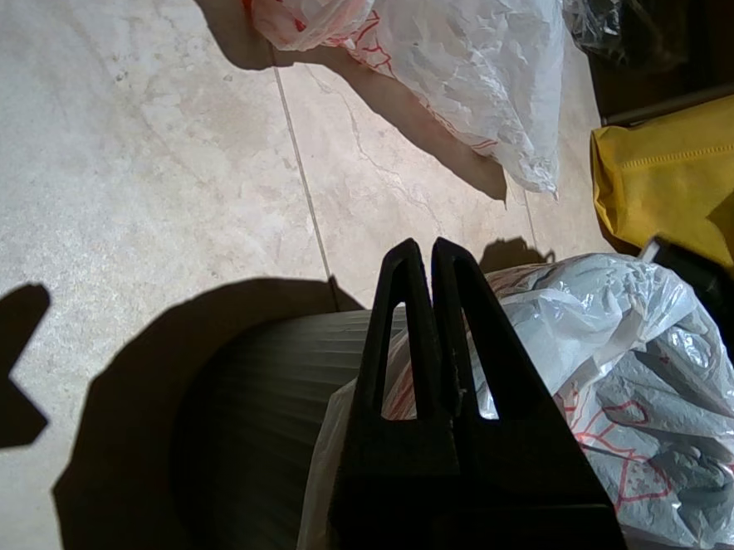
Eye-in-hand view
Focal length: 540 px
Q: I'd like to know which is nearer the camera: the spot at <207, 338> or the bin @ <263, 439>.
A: I'd say the bin @ <263, 439>.
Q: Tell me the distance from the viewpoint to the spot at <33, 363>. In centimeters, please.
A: The camera is 32.0 cm from the spot at <33, 363>.
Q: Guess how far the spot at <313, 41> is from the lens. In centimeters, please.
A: Maybe 36.4 cm.
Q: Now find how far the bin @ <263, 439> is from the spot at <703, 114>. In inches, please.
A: Looks like 23.6 in.
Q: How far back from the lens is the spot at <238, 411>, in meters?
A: That's 0.320 m.
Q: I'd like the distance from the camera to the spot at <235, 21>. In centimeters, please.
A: The camera is 39.7 cm from the spot at <235, 21>.
